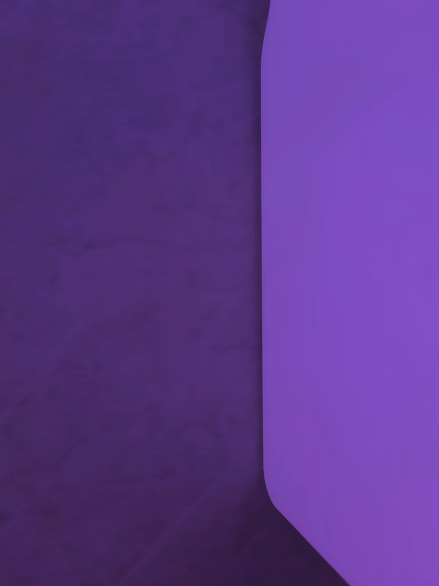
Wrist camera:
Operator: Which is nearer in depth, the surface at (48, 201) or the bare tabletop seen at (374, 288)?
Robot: bare tabletop seen at (374, 288)
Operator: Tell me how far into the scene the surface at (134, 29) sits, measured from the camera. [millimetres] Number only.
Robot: 502
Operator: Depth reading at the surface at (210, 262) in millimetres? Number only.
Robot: 544
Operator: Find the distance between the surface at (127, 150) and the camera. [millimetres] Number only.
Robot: 511
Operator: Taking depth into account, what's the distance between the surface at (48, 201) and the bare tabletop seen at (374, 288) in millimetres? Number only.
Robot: 267
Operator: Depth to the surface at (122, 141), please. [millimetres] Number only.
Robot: 509
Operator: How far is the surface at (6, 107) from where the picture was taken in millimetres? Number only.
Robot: 478
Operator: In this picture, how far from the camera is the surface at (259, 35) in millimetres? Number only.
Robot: 544
